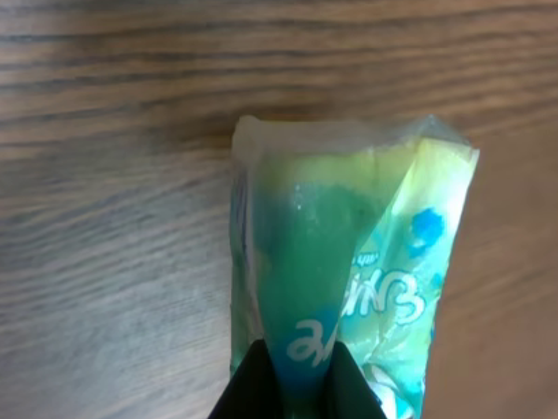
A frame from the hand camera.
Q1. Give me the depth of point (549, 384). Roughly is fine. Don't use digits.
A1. Two hundred ninety-seven millimetres.

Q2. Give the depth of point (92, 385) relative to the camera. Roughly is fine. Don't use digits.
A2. One hundred seventy-six millimetres.

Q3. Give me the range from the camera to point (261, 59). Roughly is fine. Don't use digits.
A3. One hundred forty-six millimetres.

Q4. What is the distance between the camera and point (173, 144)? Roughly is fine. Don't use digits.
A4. One hundred forty-eight millimetres.

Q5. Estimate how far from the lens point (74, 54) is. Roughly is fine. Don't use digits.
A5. One hundred twenty-nine millimetres.

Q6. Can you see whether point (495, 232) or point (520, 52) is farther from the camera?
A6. Point (495, 232).

